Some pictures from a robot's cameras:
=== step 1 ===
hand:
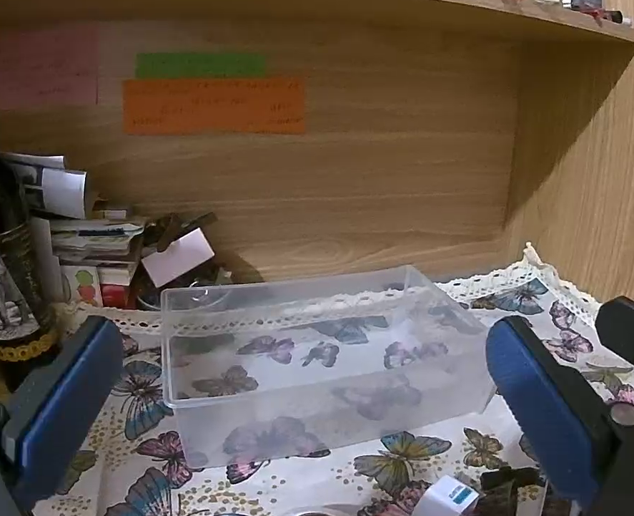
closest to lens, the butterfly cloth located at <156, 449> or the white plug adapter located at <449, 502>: The white plug adapter
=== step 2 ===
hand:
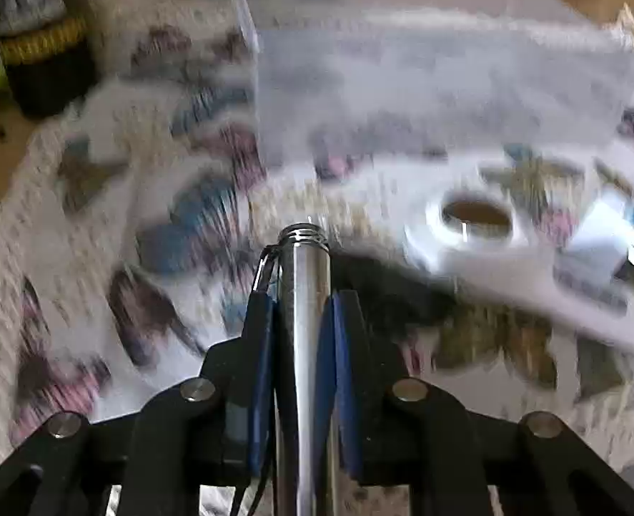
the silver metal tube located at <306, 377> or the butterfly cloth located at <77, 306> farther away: The butterfly cloth
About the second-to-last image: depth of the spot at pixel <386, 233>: 57.8 cm
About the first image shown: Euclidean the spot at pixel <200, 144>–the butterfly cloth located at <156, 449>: 32.3 cm
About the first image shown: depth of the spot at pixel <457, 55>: 50.6 cm
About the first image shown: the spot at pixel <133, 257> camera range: 39.8 cm
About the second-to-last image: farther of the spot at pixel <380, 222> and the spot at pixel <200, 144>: The spot at pixel <380, 222>
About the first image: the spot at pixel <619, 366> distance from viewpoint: 38.0 cm
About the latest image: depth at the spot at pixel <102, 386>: 13.4 cm
